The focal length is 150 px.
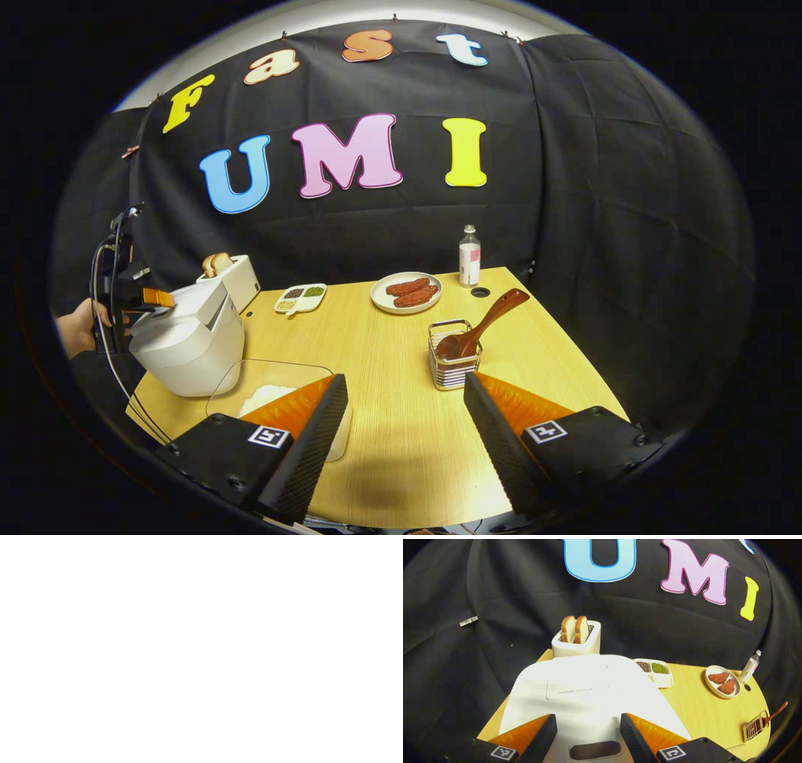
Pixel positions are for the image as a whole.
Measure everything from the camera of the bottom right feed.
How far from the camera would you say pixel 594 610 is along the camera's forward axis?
57.4 centimetres

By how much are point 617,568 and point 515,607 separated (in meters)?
0.50

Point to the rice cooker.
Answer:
[590,694]

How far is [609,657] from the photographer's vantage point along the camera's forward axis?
0.32 metres

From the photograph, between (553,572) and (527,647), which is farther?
(527,647)

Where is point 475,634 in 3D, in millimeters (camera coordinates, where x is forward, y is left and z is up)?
(535, 661, 109)

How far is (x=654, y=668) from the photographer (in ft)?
1.80

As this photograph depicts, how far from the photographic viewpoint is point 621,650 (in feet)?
2.15

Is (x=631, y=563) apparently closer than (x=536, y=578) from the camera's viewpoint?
Yes

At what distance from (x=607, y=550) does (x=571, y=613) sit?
0.34 metres

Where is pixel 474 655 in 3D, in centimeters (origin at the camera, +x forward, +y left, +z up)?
(54.1, 67.8, -1.8)

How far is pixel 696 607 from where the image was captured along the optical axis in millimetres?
509

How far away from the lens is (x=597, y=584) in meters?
0.51

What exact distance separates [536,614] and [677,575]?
0.65 metres

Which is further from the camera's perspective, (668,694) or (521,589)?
(521,589)

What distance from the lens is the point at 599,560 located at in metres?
0.45

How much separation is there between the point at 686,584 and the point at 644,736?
0.63m

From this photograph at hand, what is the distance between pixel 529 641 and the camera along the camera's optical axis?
26.76 inches
